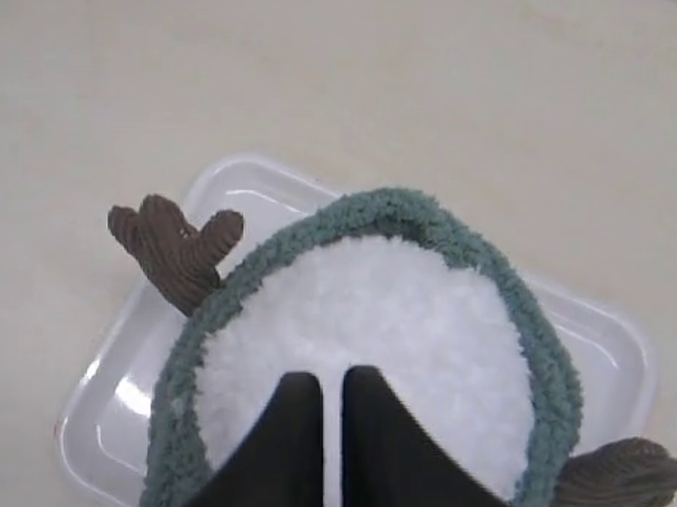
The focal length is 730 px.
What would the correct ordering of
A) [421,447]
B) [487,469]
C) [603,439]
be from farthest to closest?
[603,439], [487,469], [421,447]

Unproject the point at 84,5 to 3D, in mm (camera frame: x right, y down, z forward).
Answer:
(-157, -154, 445)

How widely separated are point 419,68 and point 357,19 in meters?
0.05

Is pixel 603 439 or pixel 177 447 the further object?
pixel 603 439

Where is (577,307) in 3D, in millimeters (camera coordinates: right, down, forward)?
(124, 28, 387)

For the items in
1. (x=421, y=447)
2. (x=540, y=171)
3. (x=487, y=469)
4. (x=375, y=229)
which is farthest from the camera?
(x=540, y=171)

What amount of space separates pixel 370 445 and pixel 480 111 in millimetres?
364

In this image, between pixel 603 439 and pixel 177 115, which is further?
pixel 177 115

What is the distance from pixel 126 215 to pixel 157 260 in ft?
0.09

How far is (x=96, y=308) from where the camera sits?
383 mm

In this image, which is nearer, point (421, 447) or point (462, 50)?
point (421, 447)

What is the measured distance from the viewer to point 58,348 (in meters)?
0.38

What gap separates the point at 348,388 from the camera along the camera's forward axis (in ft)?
0.35

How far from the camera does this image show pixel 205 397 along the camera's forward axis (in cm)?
21.6

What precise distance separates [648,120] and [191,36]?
0.897 feet

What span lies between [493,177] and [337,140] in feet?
0.30

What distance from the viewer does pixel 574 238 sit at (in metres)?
0.41

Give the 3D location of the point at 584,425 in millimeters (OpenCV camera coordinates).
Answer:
(123, 86, 373)

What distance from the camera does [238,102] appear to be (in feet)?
1.40

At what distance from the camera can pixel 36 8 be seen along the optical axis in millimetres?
443

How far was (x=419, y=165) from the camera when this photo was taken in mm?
416

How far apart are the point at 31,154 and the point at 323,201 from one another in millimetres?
171

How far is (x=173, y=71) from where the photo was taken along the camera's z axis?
43.1cm
